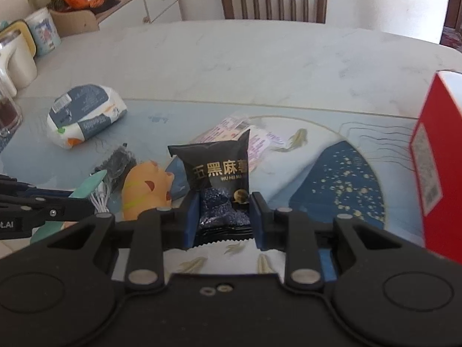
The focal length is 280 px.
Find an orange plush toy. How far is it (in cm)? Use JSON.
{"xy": [144, 187], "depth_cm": 24.7}
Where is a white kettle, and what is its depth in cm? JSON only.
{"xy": [15, 64], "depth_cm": 50.2}
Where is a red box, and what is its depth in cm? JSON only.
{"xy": [454, 172], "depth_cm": 17.6}
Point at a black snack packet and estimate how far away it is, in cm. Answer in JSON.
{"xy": [219, 176], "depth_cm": 15.2}
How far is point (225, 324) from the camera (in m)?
0.043
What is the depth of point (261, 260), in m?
0.228
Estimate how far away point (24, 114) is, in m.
0.464
